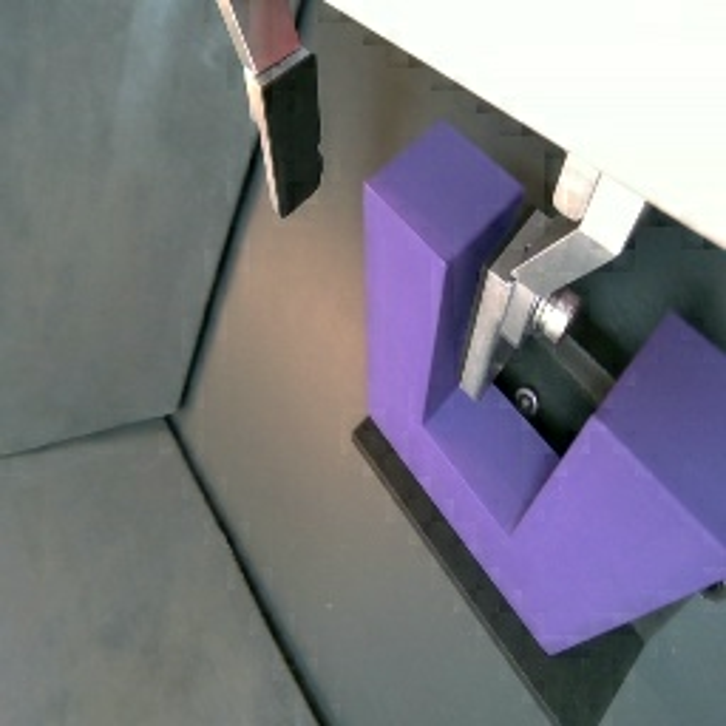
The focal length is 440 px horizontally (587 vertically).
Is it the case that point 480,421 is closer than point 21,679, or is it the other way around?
point 480,421

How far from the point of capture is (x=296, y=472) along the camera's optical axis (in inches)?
10.88

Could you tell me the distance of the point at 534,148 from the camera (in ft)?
0.587

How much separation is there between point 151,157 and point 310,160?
6.30 inches

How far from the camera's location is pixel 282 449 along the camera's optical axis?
0.283 metres

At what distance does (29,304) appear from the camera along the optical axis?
0.309 m

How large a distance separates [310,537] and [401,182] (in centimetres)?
19.9

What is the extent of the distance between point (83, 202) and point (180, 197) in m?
0.063

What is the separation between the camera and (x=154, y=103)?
0.260 meters

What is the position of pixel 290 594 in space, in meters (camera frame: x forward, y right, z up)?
(0.287, -0.042, -0.113)

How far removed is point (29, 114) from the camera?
263mm

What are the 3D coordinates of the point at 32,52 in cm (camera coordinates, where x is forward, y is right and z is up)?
(25.1, -18.4, 13.3)

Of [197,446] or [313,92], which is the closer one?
[313,92]

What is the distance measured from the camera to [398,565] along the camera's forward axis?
0.234 metres

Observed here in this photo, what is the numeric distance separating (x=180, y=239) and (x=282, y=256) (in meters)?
0.075

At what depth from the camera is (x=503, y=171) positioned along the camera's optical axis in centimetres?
11.7

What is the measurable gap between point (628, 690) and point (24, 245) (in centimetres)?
38.2

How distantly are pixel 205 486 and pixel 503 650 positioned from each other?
246 millimetres

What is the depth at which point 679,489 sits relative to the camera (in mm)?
81

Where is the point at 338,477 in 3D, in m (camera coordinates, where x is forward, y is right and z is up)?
(0.255, -0.009, -0.050)

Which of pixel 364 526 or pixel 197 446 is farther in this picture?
pixel 197 446

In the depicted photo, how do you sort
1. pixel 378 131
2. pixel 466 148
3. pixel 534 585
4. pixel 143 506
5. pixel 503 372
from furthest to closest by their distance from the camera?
pixel 143 506, pixel 378 131, pixel 503 372, pixel 534 585, pixel 466 148

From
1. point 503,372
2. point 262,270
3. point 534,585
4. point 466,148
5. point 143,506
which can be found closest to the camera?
point 466,148
